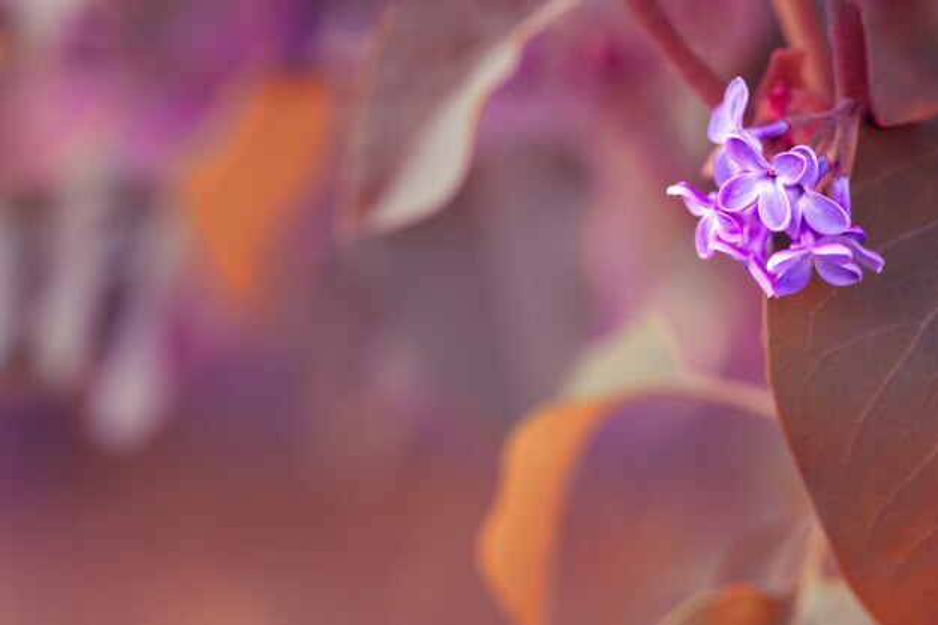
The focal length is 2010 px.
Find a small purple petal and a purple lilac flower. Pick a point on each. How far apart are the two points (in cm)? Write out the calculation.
Small purple petal: pixel (728, 111), depth: about 30.9 cm
Purple lilac flower: pixel (775, 207), depth: about 29.6 cm
Offset in the image plane: about 1.6 cm
Depth offset = 30.9 - 29.6 = 1.3 cm
Straight-line distance = sqrt(offset in the image plane^2 + depth offset^2) = sqrt(1.6^2 + 1.3^2) = 2.1 cm
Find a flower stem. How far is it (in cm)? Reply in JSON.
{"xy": [826, 116], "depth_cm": 31.0}
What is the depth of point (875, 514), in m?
0.322
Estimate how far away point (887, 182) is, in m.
0.317
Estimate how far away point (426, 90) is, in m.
0.377
